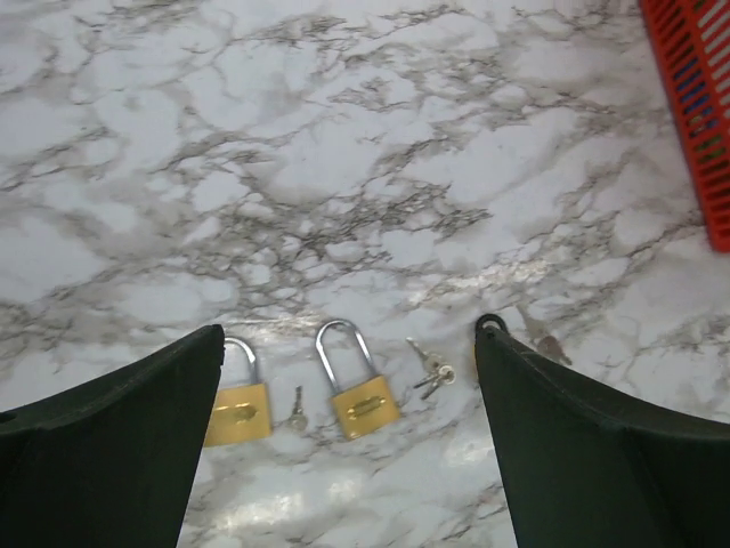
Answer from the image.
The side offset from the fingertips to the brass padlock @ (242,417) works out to 11 centimeters to the left.
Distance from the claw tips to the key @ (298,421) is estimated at 32 centimeters.
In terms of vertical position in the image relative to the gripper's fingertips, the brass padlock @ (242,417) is further down.
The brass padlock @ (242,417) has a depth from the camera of 42 centimeters.
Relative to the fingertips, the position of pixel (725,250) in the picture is higher.
